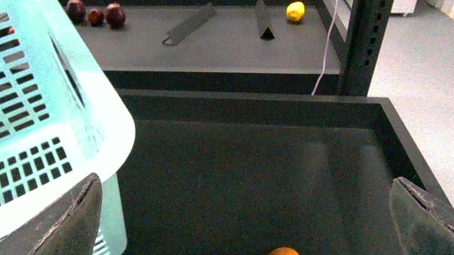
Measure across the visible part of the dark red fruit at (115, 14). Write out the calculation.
Physical span ≈ 9.7 cm
Opposite edges: (115, 3), (115, 28)
Span in pixels = 28 - 3 = 25 px
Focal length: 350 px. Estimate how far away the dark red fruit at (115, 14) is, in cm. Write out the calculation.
Distance = focal length × physical span / span in pixels = 350 × 9.7 / 25 = 135.8 cm
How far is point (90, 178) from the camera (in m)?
0.09
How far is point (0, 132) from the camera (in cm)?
41.8
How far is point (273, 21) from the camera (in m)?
1.33
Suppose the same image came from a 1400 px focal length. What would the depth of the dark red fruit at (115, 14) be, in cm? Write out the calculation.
Distance = focal length × physical span / span in pixels = 1400 × 9.7 / 25 = 543.2 cm
